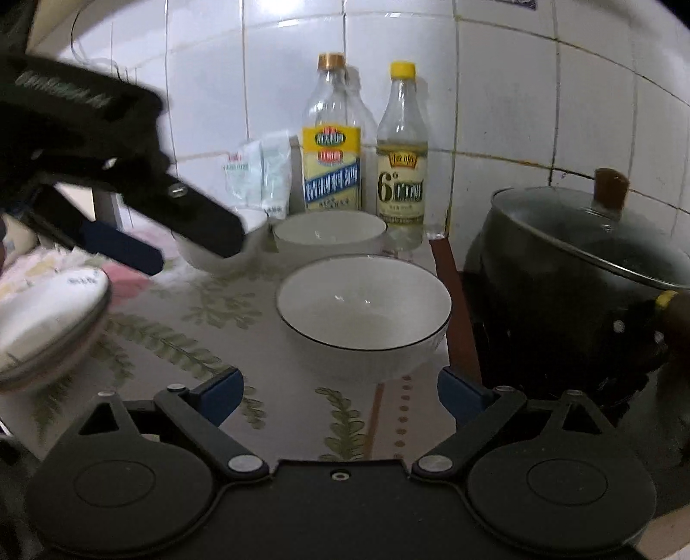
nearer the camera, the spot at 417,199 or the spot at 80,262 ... the spot at 417,199
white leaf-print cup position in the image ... not in the image
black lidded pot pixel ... 578,275
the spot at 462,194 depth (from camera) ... 41.8 cm
